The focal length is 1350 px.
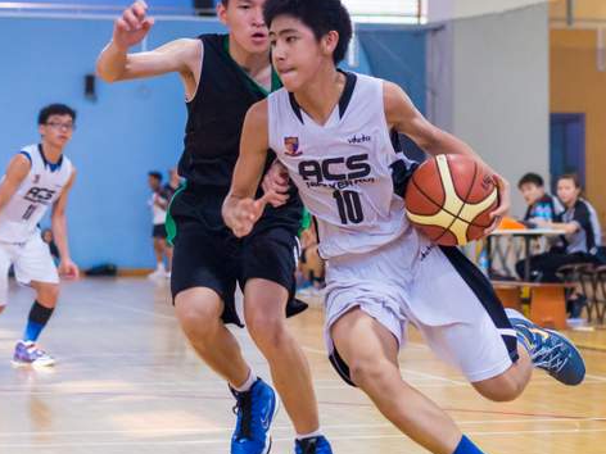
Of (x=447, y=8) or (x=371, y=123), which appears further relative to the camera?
(x=447, y=8)

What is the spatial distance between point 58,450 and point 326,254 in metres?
1.48

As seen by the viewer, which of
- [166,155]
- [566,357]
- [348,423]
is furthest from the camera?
[166,155]

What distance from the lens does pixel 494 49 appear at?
50.4 feet

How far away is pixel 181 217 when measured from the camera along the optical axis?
4.23 meters

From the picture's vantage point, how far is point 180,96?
2141 centimetres

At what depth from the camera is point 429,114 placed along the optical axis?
52.7 ft

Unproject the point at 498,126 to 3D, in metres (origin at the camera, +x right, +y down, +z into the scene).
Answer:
(2.25, -1.16, 15.47)

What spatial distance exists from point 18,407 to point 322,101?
2.87 meters

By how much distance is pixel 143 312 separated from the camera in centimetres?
1250

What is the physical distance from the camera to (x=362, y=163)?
11.9 ft

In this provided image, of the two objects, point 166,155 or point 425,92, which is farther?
point 166,155

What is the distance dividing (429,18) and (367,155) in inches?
537

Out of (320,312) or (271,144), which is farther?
(320,312)

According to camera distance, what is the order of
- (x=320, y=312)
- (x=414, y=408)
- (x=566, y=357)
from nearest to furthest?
1. (x=414, y=408)
2. (x=566, y=357)
3. (x=320, y=312)

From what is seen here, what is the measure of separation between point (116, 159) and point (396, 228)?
17.7 m

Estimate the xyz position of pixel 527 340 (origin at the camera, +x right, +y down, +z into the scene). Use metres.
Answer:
(0.65, 0.33, 3.93)

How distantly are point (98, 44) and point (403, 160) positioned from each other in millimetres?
17596

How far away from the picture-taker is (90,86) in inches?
828

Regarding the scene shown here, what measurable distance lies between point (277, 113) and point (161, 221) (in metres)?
16.4

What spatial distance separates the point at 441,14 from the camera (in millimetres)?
16748

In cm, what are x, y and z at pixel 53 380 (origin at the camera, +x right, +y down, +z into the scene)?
(-130, 80, 705)

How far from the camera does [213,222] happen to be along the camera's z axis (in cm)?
415
